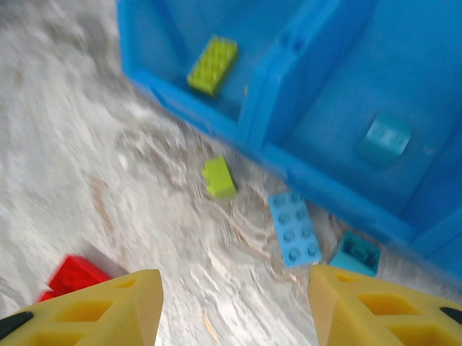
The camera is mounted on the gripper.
Seen from behind a backlit sign showing this photo, does the light-blue lego located at [300, 250] appear to the left or right of the small yellow-green lego located at [206, 77]? left
Is the blue bin located at [323, 66] most distant from the left or right edge of the photo? left
If a waterline drawn on the image rose steadily from its bottom edge, which of the small yellow-green lego located at [206, 77] or the light-blue lego located at [300, 250] would it reach last? the small yellow-green lego
